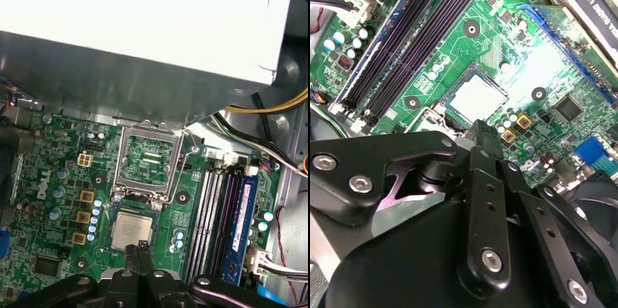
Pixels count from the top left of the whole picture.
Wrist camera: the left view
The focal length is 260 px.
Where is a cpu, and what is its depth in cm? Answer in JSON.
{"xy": [130, 230], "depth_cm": 22.1}
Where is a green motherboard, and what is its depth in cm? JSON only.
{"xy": [57, 191], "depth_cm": 22.2}
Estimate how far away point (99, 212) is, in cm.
21.9
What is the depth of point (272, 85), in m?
0.237
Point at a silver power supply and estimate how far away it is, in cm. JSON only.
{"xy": [110, 47], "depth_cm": 8.7}
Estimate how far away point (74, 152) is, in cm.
22.8
